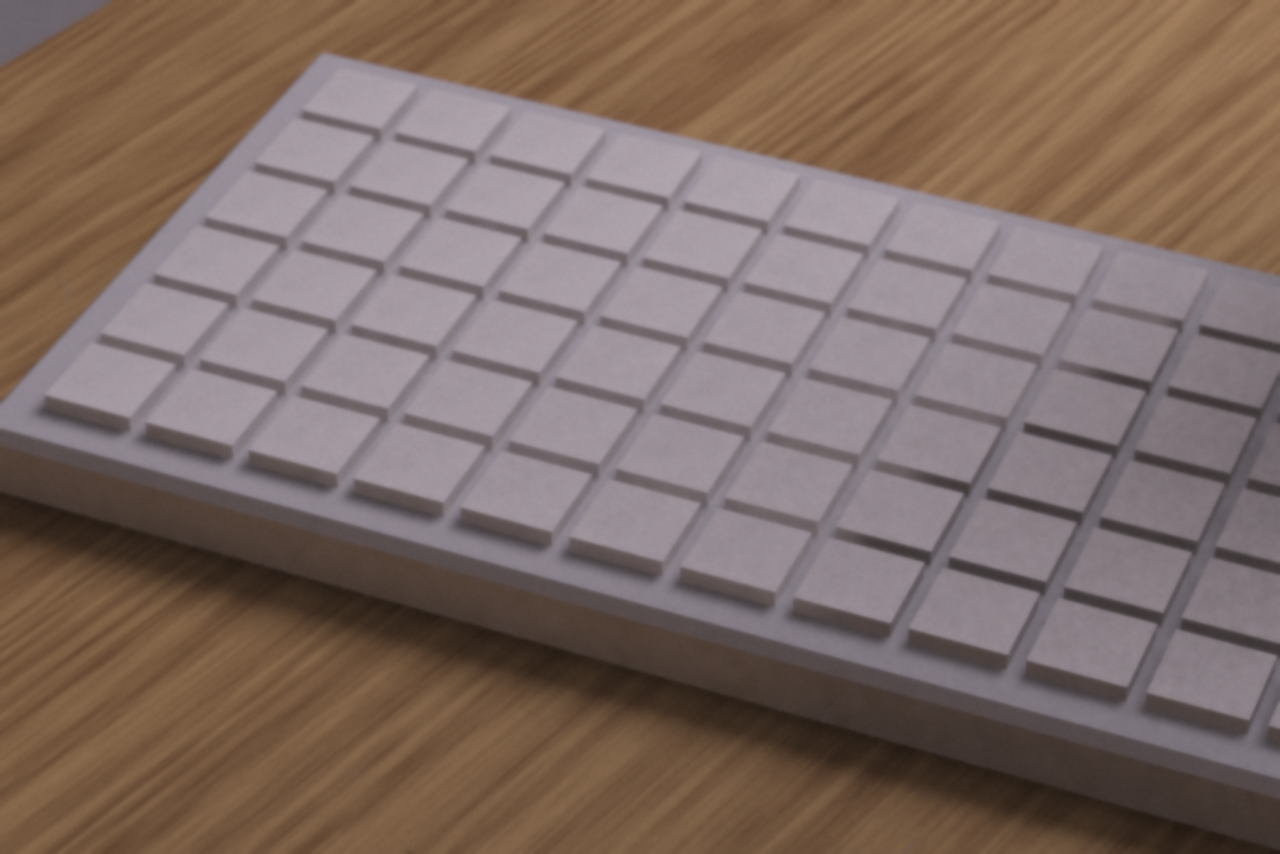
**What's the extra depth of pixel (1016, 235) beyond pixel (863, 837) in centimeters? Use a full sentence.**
The depth of pixel (1016, 235) exceeds that of pixel (863, 837) by 9.7 centimetres.

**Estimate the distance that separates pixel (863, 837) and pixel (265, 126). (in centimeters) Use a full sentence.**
The distance of pixel (863, 837) from pixel (265, 126) is about 20.2 centimetres.

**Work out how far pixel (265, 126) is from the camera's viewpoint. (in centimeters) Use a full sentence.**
Pixel (265, 126) has a depth from the camera of 70.7 centimetres.

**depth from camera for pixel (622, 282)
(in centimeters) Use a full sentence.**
The estimated depth of pixel (622, 282) from the camera is 66.8 centimetres.

